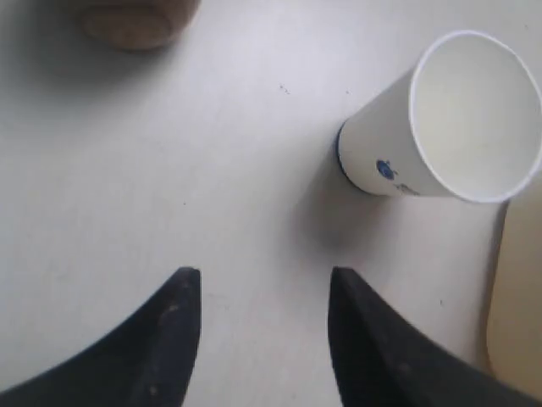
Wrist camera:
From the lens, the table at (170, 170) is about 21.9 cm away.
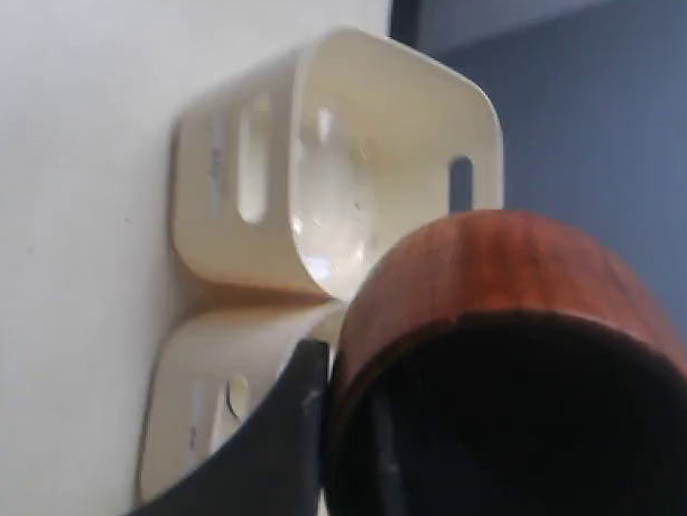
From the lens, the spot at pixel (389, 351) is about 8.9 cm away.
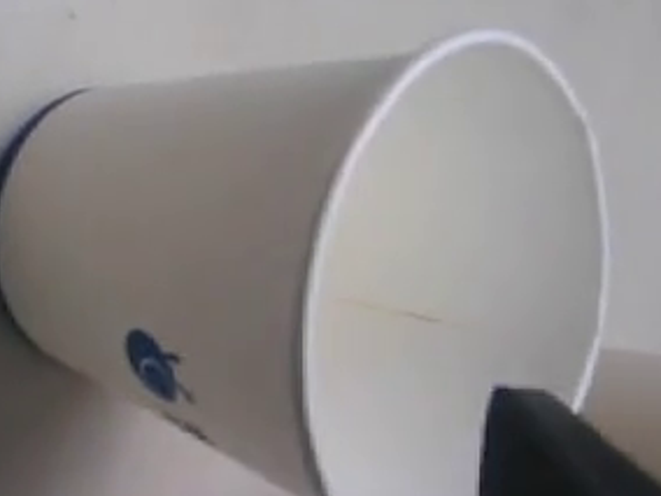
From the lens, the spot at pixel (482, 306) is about 20.0 cm away.
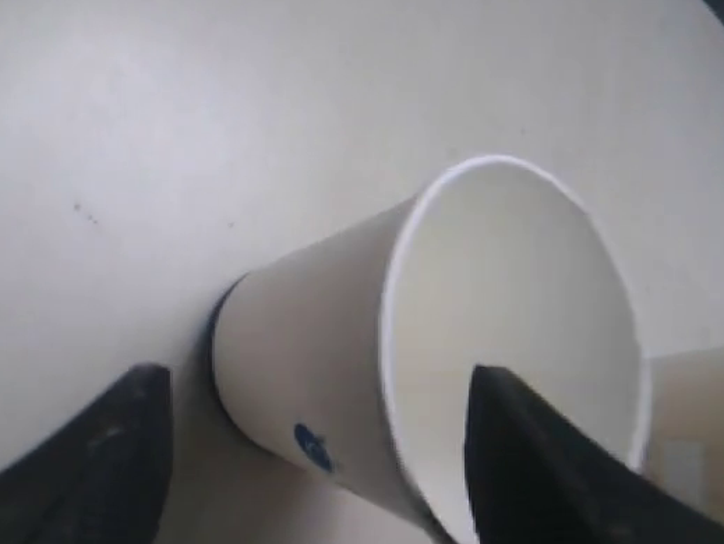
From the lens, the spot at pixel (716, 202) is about 43.6 cm away.
